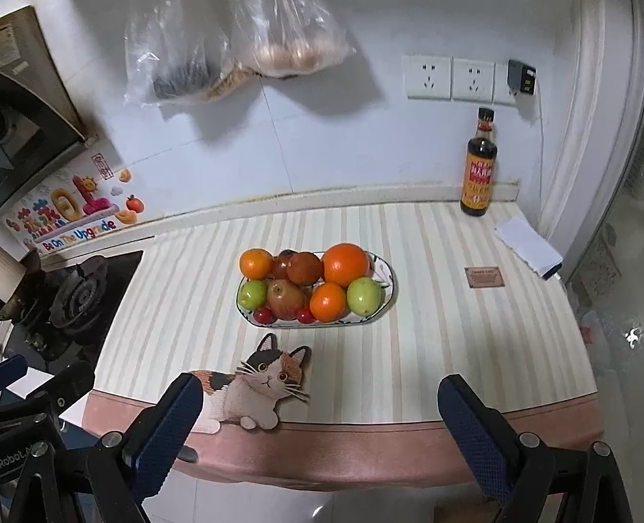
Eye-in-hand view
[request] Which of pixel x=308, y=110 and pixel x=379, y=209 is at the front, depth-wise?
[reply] I'd say pixel x=308, y=110.
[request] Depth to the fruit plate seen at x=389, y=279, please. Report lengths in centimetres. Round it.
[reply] Depth: 50 cm.
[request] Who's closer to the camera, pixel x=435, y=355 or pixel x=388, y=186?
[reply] The nearer one is pixel x=435, y=355.
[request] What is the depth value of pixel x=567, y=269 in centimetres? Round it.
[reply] Pixel x=567, y=269 sits about 56 cm away.
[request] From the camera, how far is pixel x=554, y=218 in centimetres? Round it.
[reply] 51 cm.
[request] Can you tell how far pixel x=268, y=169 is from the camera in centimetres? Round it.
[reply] Its depth is about 64 cm.
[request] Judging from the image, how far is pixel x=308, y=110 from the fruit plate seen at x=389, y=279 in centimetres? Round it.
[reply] That's roughly 36 cm.
